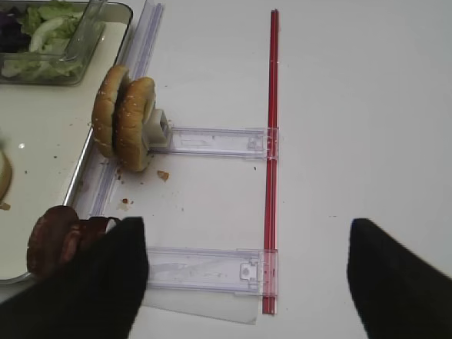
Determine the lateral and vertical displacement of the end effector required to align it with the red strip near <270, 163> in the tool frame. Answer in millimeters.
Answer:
right by 25, then down by 89
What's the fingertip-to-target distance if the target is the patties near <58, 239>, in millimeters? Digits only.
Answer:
216
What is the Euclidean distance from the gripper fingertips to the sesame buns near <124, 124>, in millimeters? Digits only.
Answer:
239
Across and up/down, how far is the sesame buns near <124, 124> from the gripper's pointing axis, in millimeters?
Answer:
left by 106, then down by 31
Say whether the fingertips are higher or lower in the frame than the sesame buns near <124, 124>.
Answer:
lower
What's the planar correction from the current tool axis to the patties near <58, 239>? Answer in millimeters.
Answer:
left by 139, then down by 95
